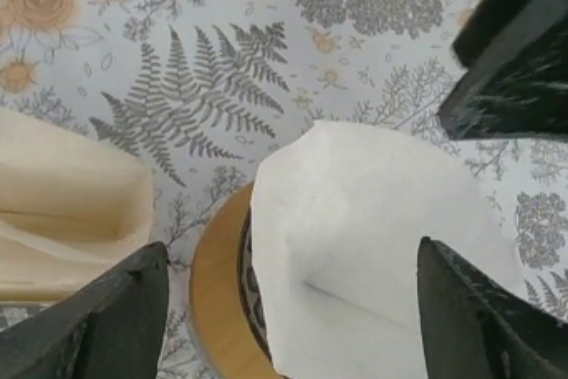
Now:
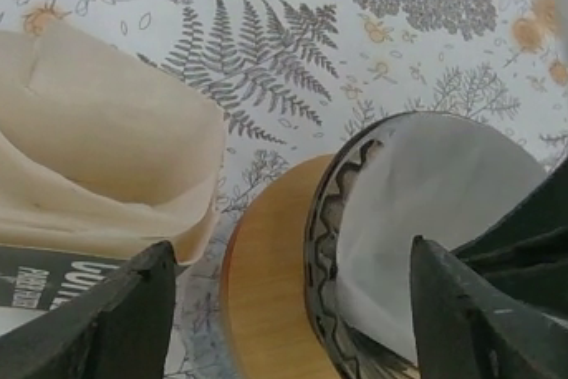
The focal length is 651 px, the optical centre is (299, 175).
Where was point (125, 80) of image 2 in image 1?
[69, 149]
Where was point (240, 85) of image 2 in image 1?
[198, 109]
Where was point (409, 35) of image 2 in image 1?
[357, 41]
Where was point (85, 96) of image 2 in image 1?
[40, 163]
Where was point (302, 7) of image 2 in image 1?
[252, 28]
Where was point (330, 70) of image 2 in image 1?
[281, 85]
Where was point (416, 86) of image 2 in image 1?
[365, 90]
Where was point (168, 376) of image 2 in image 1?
[157, 374]
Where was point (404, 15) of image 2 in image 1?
[351, 22]
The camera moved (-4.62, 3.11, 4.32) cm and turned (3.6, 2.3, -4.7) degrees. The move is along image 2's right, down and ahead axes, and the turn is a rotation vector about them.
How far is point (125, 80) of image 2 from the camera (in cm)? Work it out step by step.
Match in image 1: (69, 149)
Lens distortion: small
Corrected for the turn = (69, 149) rotated by (-3.6, -2.3, 4.7) degrees = (41, 170)
Parallax in y = 170 − 80 = 90 px
Pixels from centre = 170 − 175 = -5 px
Depth = (focal length × move down − pixels from centre × move ahead) / parallax = (651 × 3.11 − (-5) × 4.32) / 90 = (2024.61 − (-21.6)) / 90 = 2046.21 / 90 = 22.7 cm
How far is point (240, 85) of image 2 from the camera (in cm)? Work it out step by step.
Match in image 1: (198, 109)
Lens distortion: small
Corrected for the turn = (198, 109) rotated by (-3.6, -2.3, 4.7) degrees = (176, 141)
Parallax in x = 176 − 240 = -64 px
Pixels from centre = 176 − 299 = -123 px
Depth = (focal length × move right − pixels from centre × move ahead) / parallax = (651 × (-4.62) − (-123) × 4.32) / (-64) = (-3007.62 − (-531.36)) / (-64) = -2476.26 / (-64) = 38.7 cm
